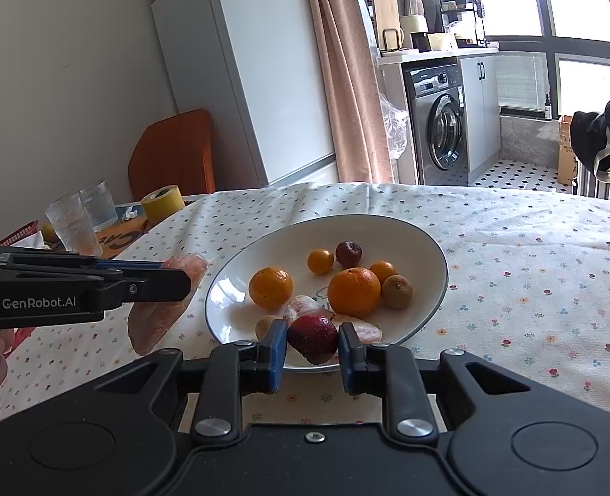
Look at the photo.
> What's the depth to the yellow tape roll seen at 162,201? Answer in a sentence.
The camera is 58.6 cm from the yellow tape roll seen at 162,201.
> Going by depth from the camera, is the dark red fruit seen at 314,338 the nearer one relative to pixel 117,20? Answer yes or no.
yes
> From where this photo was taken, how far away is the orange chair seen at 173,153? Tell me briefly.
Maybe 118.6 cm.
> Does the white plate seen at 425,250 or pixel 151,64 sit farther from the camera? Answer in a sentence.
That would be pixel 151,64.
> At what distance from the camera does the kiwi seen at 397,291 appear? Tell me briefly.
Somewhere near 26.1 cm.
> Please report the distance between the lens and pixel 441,258. Answer in a sentence.
It's 26.0 cm away.
